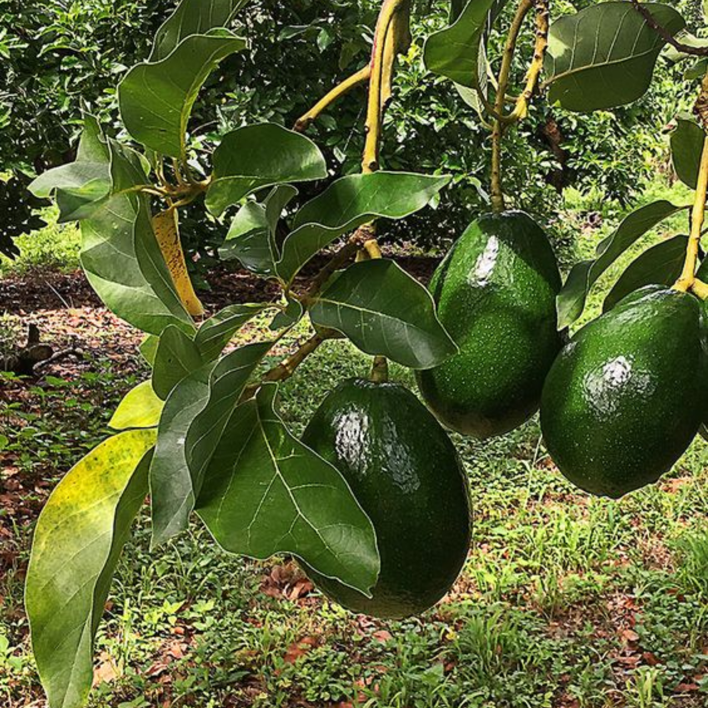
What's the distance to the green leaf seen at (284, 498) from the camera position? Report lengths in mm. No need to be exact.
832mm
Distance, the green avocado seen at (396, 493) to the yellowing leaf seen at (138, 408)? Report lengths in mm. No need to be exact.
167mm
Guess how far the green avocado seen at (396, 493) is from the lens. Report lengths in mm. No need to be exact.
901mm
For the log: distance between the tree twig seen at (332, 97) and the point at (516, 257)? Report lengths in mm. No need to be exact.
166mm
